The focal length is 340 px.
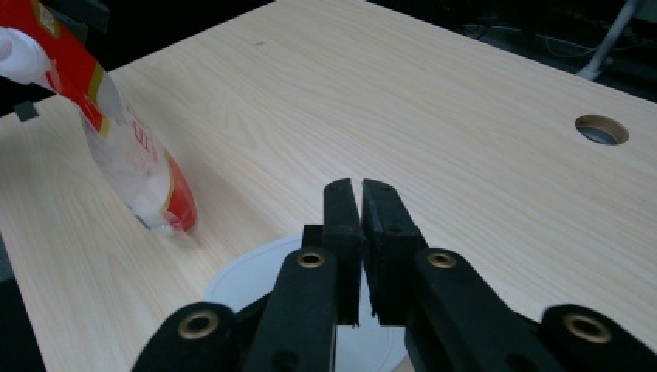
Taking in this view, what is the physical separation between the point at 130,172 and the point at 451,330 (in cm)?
22.7

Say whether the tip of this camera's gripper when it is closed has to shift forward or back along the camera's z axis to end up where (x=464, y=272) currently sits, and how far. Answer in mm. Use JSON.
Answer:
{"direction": "back", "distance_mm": 44}

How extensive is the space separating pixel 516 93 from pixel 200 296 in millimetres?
409

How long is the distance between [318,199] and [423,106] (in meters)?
0.18

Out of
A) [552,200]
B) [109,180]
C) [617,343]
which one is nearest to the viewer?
[617,343]

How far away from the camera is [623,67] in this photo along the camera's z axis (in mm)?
1427

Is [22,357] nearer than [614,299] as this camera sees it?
No

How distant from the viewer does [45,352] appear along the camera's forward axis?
9.69 inches

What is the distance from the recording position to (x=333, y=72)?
0.45 meters

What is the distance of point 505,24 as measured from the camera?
1.66 metres

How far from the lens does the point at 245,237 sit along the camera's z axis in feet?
0.98

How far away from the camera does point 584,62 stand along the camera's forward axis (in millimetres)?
1442

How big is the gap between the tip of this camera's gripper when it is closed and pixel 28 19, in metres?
0.17

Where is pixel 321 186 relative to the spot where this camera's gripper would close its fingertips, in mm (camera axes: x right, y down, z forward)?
(-15, -8, 217)

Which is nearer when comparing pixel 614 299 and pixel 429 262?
pixel 429 262

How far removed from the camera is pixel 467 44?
48.0 centimetres

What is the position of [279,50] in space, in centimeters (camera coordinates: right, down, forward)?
(-7.0, -20.2, 49.6)

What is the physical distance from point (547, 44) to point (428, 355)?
1.92 m

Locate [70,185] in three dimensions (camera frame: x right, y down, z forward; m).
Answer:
(-0.270, -0.002, 0.351)

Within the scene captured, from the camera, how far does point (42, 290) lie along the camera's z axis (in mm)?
278

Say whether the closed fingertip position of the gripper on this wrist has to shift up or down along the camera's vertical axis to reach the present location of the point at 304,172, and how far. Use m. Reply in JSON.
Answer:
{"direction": "up", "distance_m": 0.023}

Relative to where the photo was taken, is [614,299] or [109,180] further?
[614,299]

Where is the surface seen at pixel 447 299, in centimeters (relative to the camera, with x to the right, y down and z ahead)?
(2.2, 2.0, 6.0)

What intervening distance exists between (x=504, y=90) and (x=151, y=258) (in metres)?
0.43

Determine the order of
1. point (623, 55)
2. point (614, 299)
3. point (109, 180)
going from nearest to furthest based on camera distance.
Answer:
point (109, 180) < point (614, 299) < point (623, 55)

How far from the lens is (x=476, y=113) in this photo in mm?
385

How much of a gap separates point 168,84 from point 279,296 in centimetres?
47.8
